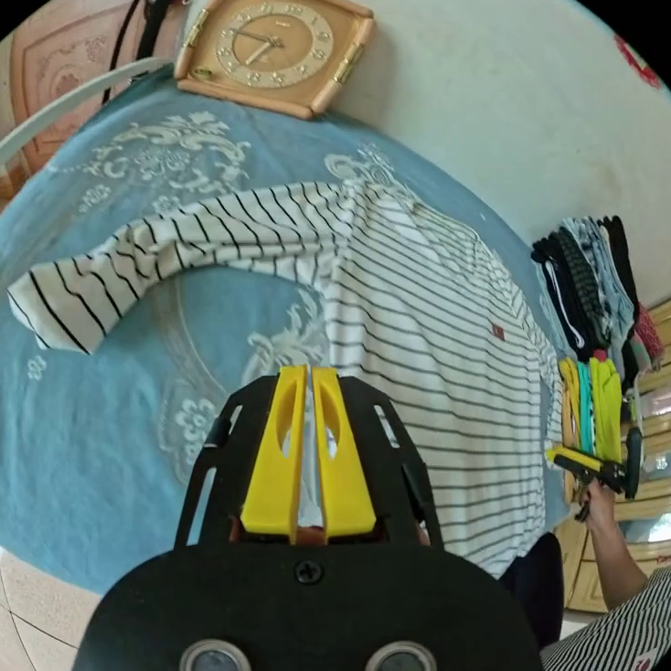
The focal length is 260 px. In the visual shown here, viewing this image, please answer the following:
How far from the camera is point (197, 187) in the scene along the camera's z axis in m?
0.364

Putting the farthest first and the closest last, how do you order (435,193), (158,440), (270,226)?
1. (435,193)
2. (270,226)
3. (158,440)

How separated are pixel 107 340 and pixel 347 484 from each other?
0.307 m

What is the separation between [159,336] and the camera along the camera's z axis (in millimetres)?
251

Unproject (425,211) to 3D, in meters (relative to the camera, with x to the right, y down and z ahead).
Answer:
(0.241, -0.332, 0.632)

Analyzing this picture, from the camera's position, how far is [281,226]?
37.7 cm

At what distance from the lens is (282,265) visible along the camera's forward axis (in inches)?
13.72

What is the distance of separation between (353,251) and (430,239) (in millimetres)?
261

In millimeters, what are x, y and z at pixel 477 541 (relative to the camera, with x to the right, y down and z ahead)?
(264, 344, 317)

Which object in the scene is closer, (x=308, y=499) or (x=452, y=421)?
(x=308, y=499)

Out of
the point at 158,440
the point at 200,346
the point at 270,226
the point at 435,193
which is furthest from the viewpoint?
the point at 435,193

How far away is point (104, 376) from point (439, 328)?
514 millimetres

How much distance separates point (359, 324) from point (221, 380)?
19.3 centimetres

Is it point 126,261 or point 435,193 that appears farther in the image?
point 435,193

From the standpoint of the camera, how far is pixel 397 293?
447 millimetres

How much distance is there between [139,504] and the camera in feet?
0.553

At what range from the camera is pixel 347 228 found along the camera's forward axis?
0.442 meters

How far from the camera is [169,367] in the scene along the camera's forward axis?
242 mm

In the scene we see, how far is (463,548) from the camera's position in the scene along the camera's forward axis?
11.75 inches

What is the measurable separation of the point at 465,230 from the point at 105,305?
848 mm

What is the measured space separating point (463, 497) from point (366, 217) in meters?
0.541

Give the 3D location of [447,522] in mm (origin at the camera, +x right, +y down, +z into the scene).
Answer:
(182, 277, 307)

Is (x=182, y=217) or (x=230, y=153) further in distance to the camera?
(x=230, y=153)
